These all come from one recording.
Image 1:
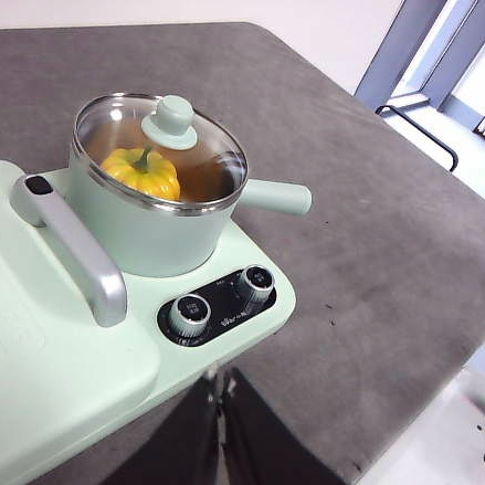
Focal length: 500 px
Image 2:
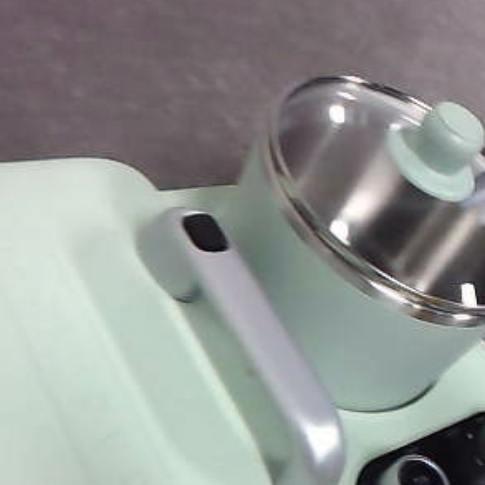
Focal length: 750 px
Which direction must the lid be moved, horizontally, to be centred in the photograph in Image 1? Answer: right
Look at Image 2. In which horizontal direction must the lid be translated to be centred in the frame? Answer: left
